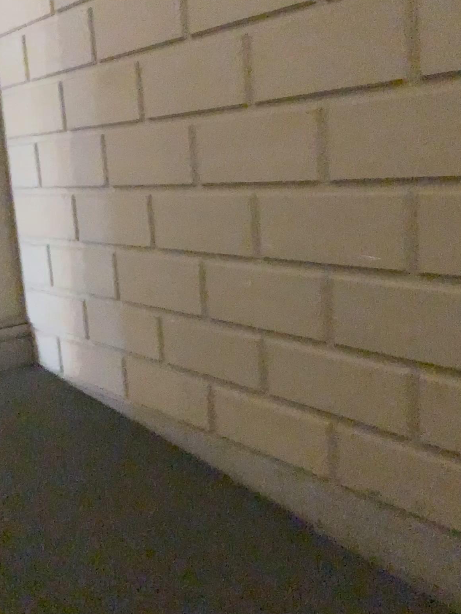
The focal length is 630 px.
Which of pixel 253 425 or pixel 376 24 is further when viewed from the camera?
pixel 253 425

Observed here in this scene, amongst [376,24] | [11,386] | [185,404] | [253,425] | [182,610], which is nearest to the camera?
[376,24]

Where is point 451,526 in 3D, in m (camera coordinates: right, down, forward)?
(0.69, 0.69, 2.02)

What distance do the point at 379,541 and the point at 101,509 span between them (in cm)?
106

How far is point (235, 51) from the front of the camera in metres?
2.29

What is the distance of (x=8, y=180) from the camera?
12.5ft

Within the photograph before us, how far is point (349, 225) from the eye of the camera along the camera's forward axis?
2.07m

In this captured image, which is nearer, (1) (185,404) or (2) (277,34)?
(2) (277,34)

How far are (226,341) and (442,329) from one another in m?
1.00

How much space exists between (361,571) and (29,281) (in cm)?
263

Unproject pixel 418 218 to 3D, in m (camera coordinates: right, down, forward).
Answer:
(0.56, -0.26, 1.88)

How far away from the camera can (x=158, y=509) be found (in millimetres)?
2534

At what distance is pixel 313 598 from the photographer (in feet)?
6.83

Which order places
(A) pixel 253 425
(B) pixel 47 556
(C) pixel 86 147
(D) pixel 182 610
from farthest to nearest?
(C) pixel 86 147
(A) pixel 253 425
(B) pixel 47 556
(D) pixel 182 610

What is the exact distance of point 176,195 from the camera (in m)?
2.71

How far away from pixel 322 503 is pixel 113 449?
1.06m

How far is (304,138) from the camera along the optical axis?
2.13 metres

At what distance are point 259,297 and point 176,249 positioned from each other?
0.52 metres

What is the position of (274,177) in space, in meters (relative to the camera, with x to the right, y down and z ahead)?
(0.16, -0.47, 2.27)

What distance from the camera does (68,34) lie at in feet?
10.1

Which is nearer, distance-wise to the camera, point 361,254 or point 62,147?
point 361,254

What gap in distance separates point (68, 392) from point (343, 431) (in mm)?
1861

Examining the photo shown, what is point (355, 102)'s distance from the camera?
1.95 m
